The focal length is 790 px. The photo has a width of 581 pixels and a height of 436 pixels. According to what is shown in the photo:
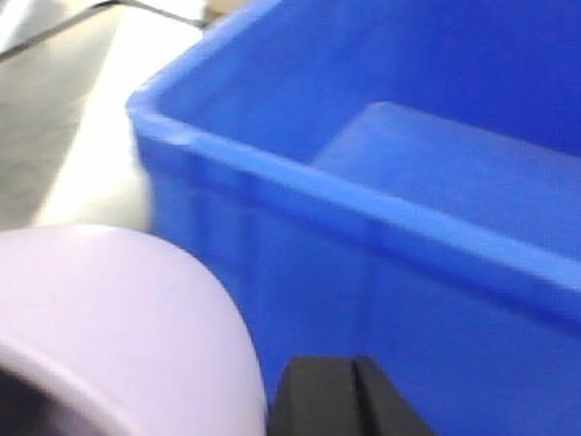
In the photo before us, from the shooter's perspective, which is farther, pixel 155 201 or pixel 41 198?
pixel 41 198

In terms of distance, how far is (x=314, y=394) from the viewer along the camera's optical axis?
115mm

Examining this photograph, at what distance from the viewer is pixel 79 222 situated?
56.9 centimetres

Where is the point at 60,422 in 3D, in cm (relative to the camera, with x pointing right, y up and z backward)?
(-4.7, -4.2, -16.1)

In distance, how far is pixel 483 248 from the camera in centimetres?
31.6

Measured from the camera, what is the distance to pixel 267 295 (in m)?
0.40

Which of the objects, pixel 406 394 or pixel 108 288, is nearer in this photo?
pixel 108 288

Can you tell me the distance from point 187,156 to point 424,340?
0.14 m

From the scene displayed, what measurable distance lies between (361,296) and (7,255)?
279 mm

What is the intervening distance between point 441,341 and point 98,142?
0.39 m

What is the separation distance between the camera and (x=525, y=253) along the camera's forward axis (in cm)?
31.2

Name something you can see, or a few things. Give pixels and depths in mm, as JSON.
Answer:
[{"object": "lilac cup", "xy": [49, 311], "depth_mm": 81}]

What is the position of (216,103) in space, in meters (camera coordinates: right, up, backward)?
(-0.042, 0.065, -0.450)

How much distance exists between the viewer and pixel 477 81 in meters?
0.62

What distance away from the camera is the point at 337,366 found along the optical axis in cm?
12.2

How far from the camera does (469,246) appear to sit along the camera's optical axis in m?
0.32

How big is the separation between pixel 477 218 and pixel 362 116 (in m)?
0.14

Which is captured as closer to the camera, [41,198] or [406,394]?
[406,394]
